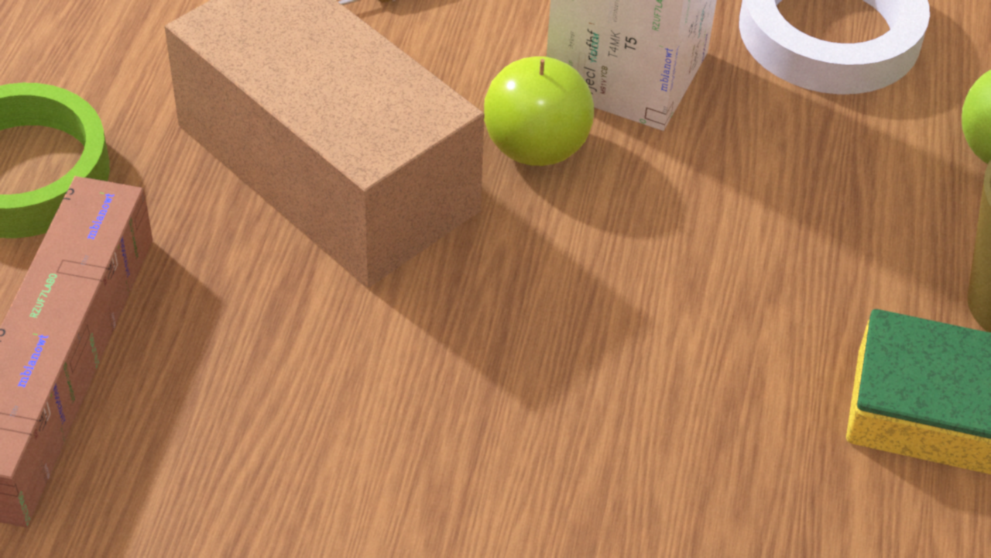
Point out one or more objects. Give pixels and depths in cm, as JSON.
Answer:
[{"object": "box", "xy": [63, 330], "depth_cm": 86.3}]

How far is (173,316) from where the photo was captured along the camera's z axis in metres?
0.93

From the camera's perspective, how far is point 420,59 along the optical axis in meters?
1.06

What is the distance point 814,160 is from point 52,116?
433 millimetres

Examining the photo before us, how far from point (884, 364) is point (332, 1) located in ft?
1.17

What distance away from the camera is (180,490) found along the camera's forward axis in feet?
2.81

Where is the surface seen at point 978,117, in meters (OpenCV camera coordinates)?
(0.268, -0.090, 0.986)

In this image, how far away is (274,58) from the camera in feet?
3.09

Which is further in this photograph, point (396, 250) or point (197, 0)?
point (197, 0)

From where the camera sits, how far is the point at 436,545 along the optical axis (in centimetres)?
84.2

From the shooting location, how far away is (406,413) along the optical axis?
35.08 inches

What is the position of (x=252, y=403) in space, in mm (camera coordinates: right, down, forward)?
(-122, 62, 892)

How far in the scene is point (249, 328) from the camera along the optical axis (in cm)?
92.2

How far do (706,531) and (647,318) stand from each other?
132 mm

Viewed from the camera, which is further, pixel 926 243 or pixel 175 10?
pixel 175 10

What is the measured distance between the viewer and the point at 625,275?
955 millimetres

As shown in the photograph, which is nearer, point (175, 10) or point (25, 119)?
point (25, 119)

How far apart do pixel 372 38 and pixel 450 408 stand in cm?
20.8
